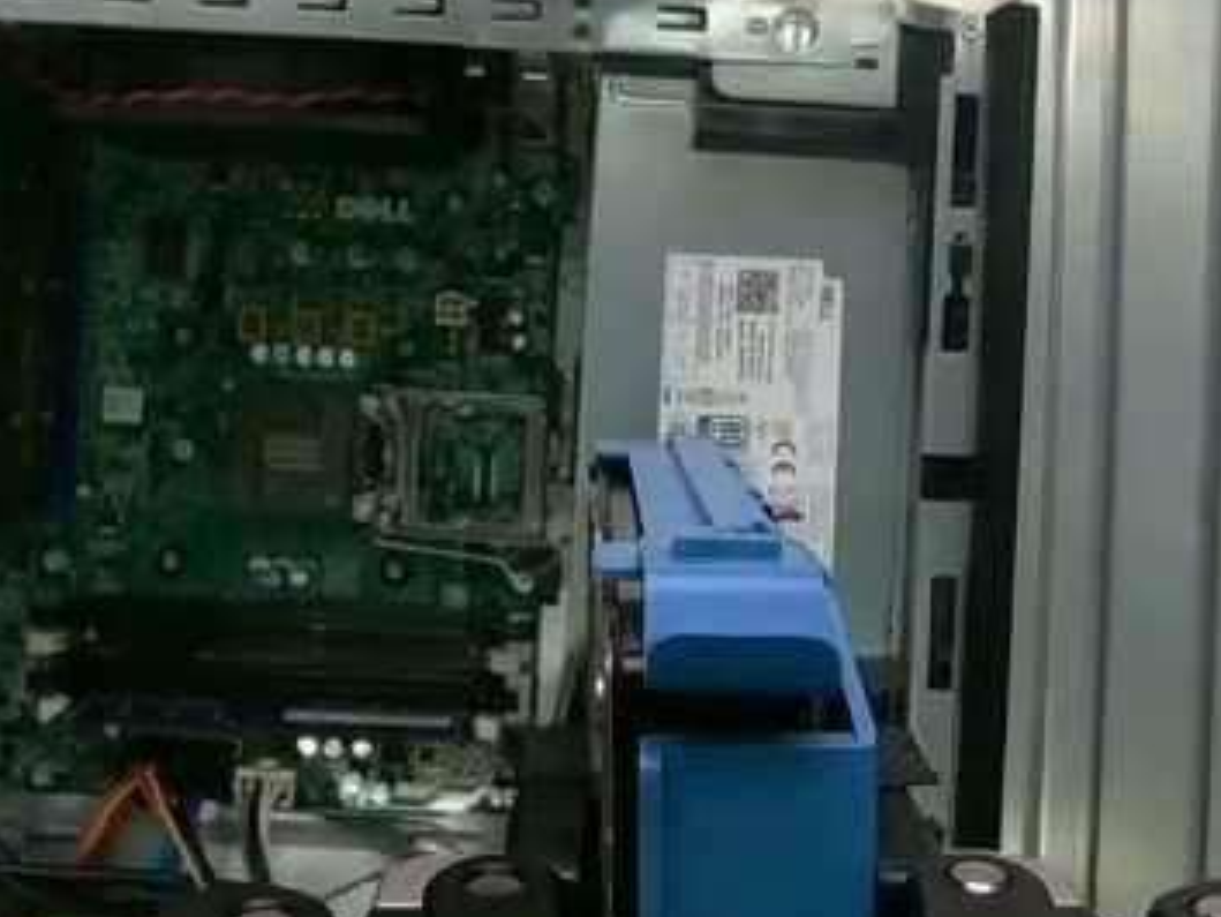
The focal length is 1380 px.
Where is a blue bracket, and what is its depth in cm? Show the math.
Location: (755, 818)
Edges: (642, 754), (872, 732)
Size in pixels = √((872 - 642)² + (754 - 732)²) = 231 px
True size ≈ 2.1 cm
Depth = focal length · true size / size in pixels = 1380 · 2.1 / 231 = 12.5 cm
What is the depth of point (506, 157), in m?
0.467
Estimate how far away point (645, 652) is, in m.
0.126
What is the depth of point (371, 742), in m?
0.449
